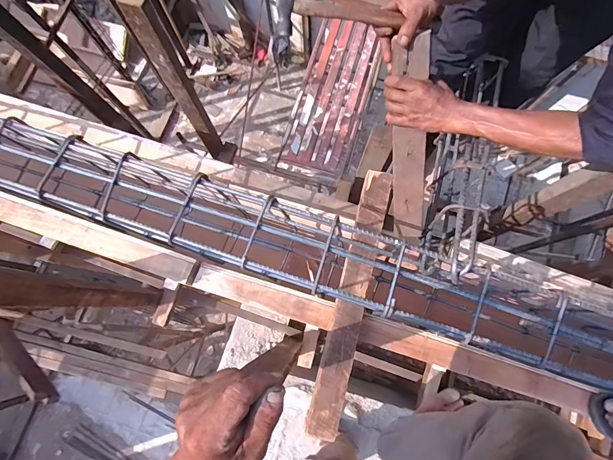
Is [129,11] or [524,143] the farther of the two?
[129,11]

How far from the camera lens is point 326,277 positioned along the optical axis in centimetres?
99.0

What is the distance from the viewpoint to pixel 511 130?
564 millimetres

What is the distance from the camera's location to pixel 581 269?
4.495 ft

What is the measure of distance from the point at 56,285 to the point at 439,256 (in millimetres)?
773

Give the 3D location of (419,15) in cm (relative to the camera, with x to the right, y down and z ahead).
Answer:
(18.6, -35.0, 57.9)

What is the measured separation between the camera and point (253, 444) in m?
0.287

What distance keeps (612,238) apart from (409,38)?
1.294 m

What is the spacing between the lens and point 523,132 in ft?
1.804

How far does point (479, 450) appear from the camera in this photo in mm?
514

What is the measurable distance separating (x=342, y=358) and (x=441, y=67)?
768 mm

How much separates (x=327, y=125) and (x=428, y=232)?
186.0cm

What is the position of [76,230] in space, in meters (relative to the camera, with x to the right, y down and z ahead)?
(-0.579, 0.001, 0.906)

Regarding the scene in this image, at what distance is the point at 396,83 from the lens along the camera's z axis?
627mm

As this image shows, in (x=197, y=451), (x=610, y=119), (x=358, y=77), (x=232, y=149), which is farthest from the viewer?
(x=358, y=77)

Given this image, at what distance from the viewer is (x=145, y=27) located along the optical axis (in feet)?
2.704

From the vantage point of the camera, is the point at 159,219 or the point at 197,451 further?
the point at 159,219

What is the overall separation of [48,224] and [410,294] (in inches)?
38.06

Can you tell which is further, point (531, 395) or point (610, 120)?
point (531, 395)

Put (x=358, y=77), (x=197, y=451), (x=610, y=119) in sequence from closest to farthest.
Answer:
1. (x=197, y=451)
2. (x=610, y=119)
3. (x=358, y=77)

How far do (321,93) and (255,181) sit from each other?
1.887 metres

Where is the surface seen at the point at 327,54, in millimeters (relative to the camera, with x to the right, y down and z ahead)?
(160, -1304, 2660)

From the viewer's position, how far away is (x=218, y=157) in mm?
1406
